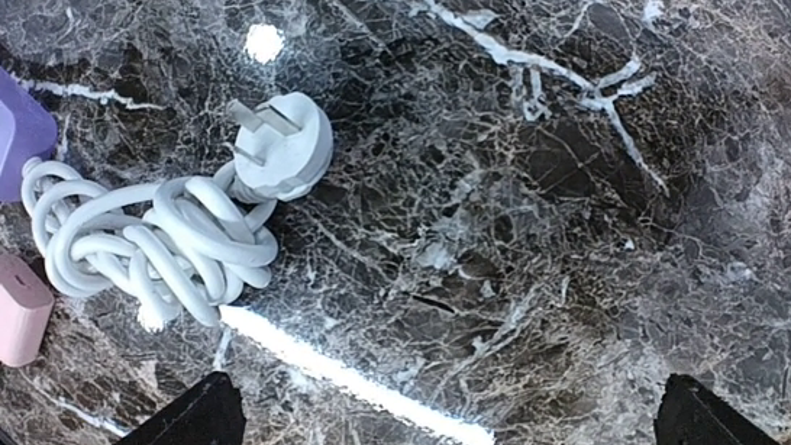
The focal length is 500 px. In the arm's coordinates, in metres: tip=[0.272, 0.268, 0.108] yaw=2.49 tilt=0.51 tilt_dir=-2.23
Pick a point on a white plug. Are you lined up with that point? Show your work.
White plug: at (284, 142)
Spot straight below the gripper: (452, 305)
Gap right in the image ≈ -0.051 m
Gap up in the image ≈ 0.060 m
Image right, in the arm's axes = (cos(yaw), sin(yaw)) = (cos(2.49), sin(2.49)) = (-0.795, 0.606)
Image up, in the arm's axes = (-sin(yaw), cos(yaw)) = (-0.606, -0.795)
Move = gap right * image right + gap up * image up = -0.051 * (-0.795, 0.606) + 0.060 * (-0.606, -0.795) = (0.004, -0.079) m
New position = tip + move = (0.272, 0.268) + (0.004, -0.079) = (0.276, 0.189) m
Distance to move = sqrt(0.004^2 + (-0.079)^2) = 0.079 m
Lined up (within 0.02 m)? 0.079 >= 0.02, so no
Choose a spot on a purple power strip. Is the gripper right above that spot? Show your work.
Purple power strip: at (26, 126)
Spot straight below the gripper: (452, 305)
Gap right in the image ≈ -0.199 m
Gap up in the image ≈ 0.073 m
Image right, in the arm's axes = (cos(yaw), sin(yaw)) = (cos(2.49), sin(2.49)) = (-0.795, 0.606)
Image up, in the arm's axes = (-sin(yaw), cos(yaw)) = (-0.606, -0.795)
Move = gap right * image right + gap up * image up = -0.199 * (-0.795, 0.606) + 0.073 * (-0.606, -0.795) = (0.114, -0.179) m
New position = tip + move = (0.272, 0.268) + (0.114, -0.179) = (0.386, 0.089) m
Distance to move = sqrt(0.114^2 + (-0.179)^2) = 0.212 m
Lined up (within 0.02 m)? 0.212 >= 0.02, so no
